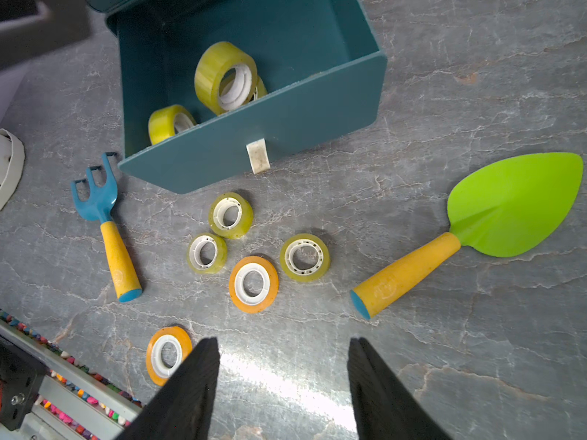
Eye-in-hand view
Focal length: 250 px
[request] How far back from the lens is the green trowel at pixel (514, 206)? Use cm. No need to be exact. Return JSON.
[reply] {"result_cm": 22}
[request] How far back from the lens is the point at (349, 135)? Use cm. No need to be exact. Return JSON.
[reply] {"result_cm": 28}
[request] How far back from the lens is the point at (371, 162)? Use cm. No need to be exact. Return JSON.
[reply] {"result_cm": 27}
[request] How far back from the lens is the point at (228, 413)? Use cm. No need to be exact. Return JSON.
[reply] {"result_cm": 24}
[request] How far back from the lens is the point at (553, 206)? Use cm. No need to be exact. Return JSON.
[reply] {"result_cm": 22}
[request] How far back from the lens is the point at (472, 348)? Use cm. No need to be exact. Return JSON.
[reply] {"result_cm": 21}
